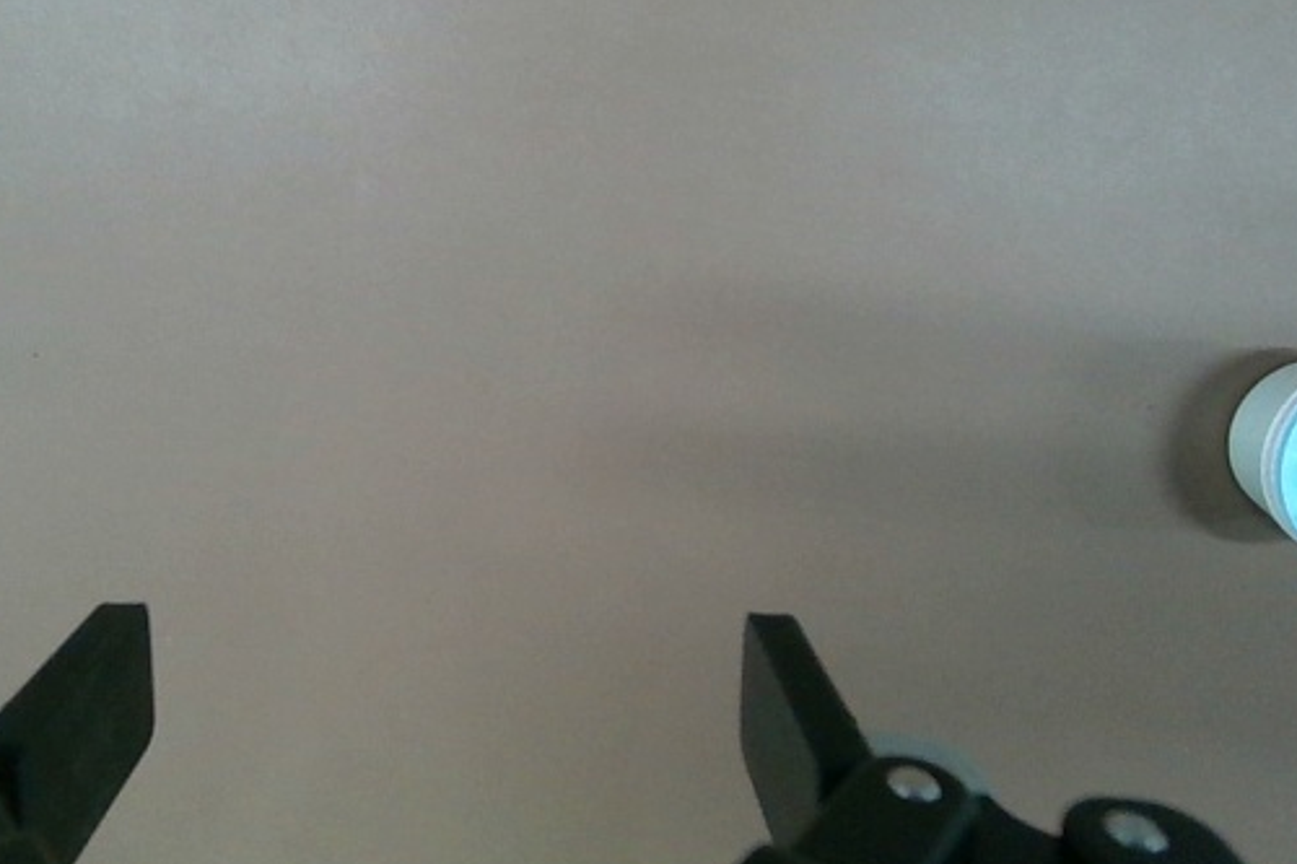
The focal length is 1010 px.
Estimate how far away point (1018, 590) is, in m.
0.619
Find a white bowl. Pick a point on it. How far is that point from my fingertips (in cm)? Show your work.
Where the fingertips would meet: pixel (448, 671), depth ≈ 16.4 cm
White bowl: pixel (1249, 437), depth ≈ 57.6 cm
Ahead = object depth − fingertip depth = 57.6 − 16.4 = 41.2 cm
Right of the fingertips ≈ 43.7 cm
Down from the fingertips ≈ 2.2 cm
Total distance = √(ahead² + right² + down²) = √(41.2² + 43.7² + 2.2²) = 60.1 cm
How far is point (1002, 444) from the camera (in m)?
0.608
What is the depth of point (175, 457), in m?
0.616
